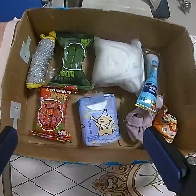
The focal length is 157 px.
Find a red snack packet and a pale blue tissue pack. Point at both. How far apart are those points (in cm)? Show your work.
Red snack packet: at (51, 113), depth ≈ 28.0 cm
Pale blue tissue pack: at (99, 119), depth ≈ 28.5 cm
Gap in the image plane ≈ 8.8 cm
Depth gap = 28.5 − 28.0 = 0.5 cm
Distance = √(gap in the image plane² + depth gap²) = √(8.8² + 0.5²) = 8.8 cm
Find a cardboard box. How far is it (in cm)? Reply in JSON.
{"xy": [175, 64], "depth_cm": 30.7}
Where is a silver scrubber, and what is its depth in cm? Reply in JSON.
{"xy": [41, 63], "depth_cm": 29.5}
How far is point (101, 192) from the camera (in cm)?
28.0
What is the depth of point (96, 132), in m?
0.278
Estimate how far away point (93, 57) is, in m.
0.344
